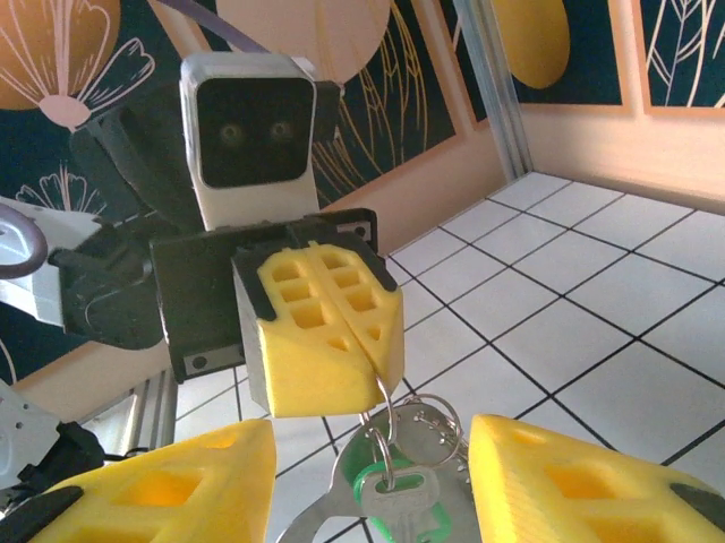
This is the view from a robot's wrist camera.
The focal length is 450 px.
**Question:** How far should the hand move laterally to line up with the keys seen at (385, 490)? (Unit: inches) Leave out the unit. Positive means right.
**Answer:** 0.2

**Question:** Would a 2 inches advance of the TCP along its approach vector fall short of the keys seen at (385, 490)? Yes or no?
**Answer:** No

